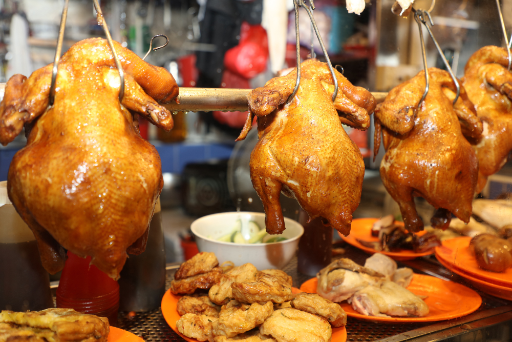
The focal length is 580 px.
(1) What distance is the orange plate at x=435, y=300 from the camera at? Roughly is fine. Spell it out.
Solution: Ninety-five centimetres
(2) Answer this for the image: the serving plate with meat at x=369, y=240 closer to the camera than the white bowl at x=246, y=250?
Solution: No
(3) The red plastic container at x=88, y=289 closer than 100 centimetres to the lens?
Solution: Yes
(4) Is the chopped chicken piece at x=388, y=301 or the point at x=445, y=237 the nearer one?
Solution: The chopped chicken piece at x=388, y=301
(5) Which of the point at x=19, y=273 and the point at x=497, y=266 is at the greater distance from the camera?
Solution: The point at x=497, y=266
